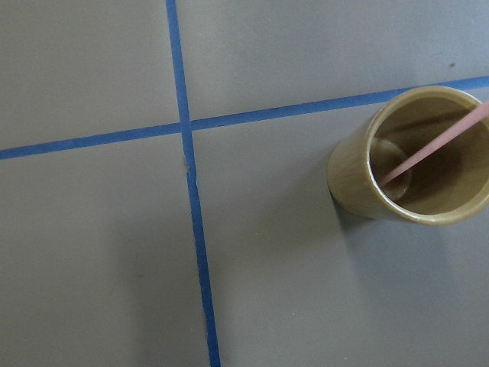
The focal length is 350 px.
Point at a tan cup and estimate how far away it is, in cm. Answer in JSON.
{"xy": [444, 190], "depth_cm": 25.9}
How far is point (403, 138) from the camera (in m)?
0.309
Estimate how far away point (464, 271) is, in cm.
32.9
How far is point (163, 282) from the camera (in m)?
0.345
